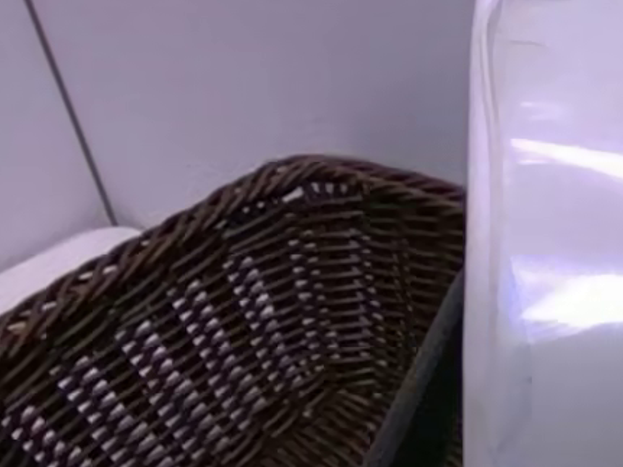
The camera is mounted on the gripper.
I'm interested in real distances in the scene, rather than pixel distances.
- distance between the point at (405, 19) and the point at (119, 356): 17 centimetres
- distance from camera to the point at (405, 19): 37 centimetres
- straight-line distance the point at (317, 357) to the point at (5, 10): 27 centimetres
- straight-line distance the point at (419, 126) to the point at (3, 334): 17 centimetres
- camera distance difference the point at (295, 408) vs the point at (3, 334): 8 centimetres
